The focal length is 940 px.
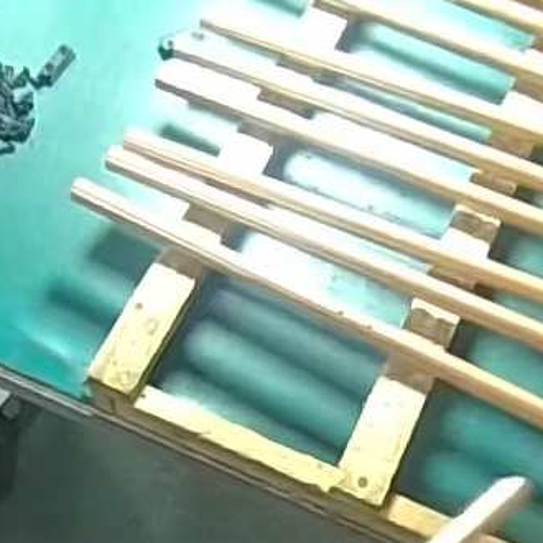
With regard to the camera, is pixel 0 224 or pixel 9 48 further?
pixel 9 48

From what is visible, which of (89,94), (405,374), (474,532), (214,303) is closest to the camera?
(474,532)

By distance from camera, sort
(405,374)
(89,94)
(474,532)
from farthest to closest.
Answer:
(89,94) > (405,374) > (474,532)

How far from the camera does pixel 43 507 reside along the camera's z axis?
4.589 feet

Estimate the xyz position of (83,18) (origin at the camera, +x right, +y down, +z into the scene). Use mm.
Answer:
(-159, -212, 794)

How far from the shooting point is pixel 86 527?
1378 mm

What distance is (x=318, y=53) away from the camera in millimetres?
735

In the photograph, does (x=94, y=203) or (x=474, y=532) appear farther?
(x=94, y=203)

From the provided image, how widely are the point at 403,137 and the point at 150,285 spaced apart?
0.724 feet

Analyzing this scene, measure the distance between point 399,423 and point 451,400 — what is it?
76mm

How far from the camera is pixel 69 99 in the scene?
29.51 inches

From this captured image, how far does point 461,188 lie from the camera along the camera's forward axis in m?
0.686

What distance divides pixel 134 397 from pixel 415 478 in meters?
0.195

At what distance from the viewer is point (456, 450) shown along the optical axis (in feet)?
2.095

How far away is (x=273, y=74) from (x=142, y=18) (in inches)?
5.97

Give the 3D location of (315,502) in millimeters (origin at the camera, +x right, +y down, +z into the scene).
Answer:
(28, 147, 598)

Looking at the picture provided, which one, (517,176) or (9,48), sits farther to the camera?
(9,48)

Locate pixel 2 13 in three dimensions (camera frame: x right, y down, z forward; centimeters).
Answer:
(-22.6, -21.6, 78.6)

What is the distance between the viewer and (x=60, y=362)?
64.8cm

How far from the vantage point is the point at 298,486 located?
0.593 m

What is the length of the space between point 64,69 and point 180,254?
224 mm

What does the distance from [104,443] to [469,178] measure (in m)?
0.866

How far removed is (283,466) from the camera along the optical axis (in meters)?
0.581
